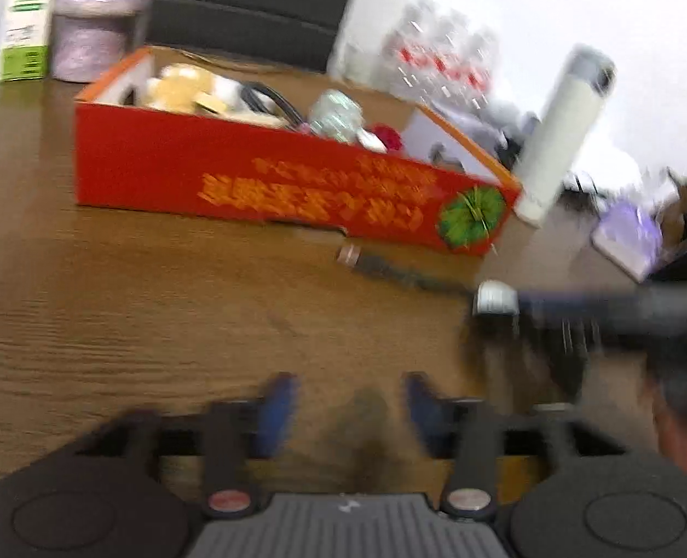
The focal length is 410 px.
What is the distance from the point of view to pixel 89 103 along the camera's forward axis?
0.180m

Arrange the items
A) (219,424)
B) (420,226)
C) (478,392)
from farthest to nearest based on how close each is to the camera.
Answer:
(420,226), (478,392), (219,424)

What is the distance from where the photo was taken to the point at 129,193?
223 mm

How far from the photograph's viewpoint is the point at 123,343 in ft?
0.521

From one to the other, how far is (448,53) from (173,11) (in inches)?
16.65

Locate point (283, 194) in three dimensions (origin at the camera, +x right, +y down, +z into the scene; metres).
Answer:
(-0.038, -0.053, 0.252)

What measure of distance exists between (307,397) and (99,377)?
0.293 ft

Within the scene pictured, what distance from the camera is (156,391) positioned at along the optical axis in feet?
0.484

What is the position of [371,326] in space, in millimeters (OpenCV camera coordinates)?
(15, 26, 220)

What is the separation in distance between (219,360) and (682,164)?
1381mm

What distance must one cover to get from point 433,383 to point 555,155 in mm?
354

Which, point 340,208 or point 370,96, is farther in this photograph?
point 370,96

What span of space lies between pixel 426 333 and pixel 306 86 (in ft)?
1.037

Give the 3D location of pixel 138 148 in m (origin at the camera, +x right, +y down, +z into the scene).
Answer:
(-0.118, -0.075, 0.206)

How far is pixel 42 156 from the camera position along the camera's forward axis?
0.251 meters

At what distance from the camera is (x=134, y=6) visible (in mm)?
383

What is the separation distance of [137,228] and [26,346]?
10.5 cm

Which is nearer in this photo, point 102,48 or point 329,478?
point 329,478

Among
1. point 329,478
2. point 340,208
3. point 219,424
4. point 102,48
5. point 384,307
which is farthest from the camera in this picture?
point 102,48

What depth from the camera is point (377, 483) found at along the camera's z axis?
146 mm

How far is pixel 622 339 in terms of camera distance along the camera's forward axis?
0.162 meters

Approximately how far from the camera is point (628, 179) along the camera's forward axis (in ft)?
2.371

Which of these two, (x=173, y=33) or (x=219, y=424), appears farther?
(x=173, y=33)
